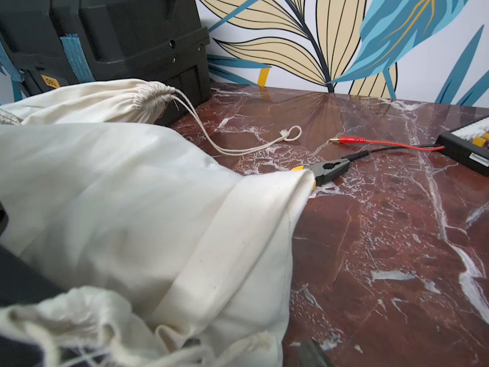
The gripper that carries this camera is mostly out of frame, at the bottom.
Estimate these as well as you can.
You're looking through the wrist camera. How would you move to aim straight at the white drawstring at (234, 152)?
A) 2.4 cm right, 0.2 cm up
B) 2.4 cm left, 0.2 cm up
B

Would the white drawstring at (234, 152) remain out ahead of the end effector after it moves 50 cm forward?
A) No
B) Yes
A

